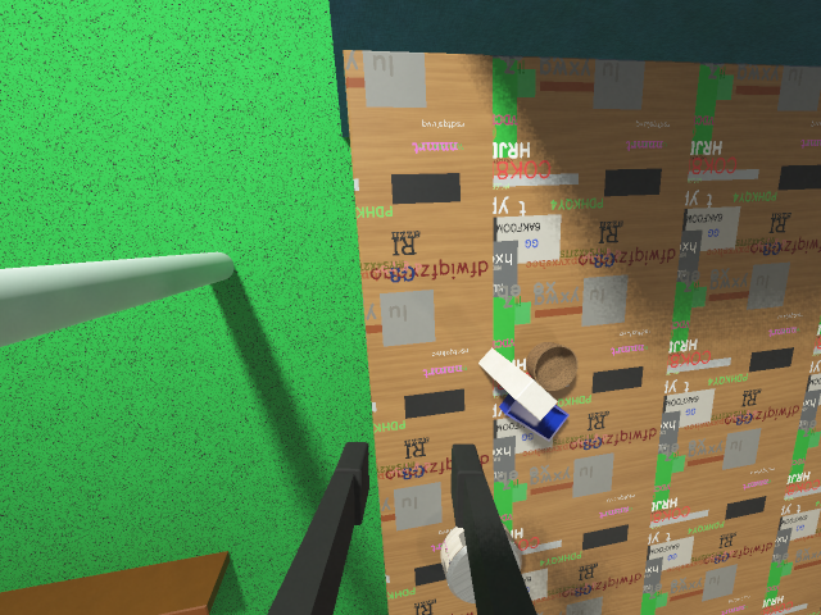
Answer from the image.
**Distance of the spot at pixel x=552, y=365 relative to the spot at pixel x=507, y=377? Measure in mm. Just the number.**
92

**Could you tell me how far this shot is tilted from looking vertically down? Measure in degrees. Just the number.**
15

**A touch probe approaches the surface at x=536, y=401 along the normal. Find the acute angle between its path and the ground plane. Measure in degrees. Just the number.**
90

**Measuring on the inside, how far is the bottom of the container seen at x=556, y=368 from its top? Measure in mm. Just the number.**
16

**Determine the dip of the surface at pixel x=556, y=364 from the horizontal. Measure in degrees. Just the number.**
1

